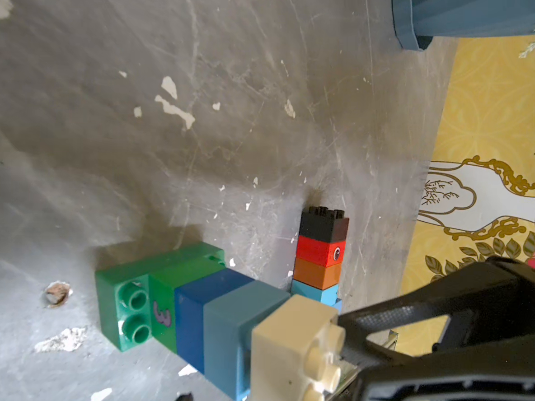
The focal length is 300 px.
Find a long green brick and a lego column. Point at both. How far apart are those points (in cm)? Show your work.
Long green brick: at (125, 305), depth: about 13.0 cm
Lego column: at (324, 224), depth: about 25.2 cm
Offset across the image: about 11.9 cm
Depth offset = 25.2 - 13.0 = 12.2 cm
Distance = sqrt(offset across the image^2 + depth offset^2) = sqrt(11.9^2 + 12.2^2) = 17.0 cm
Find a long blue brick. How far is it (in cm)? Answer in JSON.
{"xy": [200, 291], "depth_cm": 12.6}
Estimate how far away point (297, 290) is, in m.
0.274
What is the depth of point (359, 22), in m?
0.273
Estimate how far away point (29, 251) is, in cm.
11.7
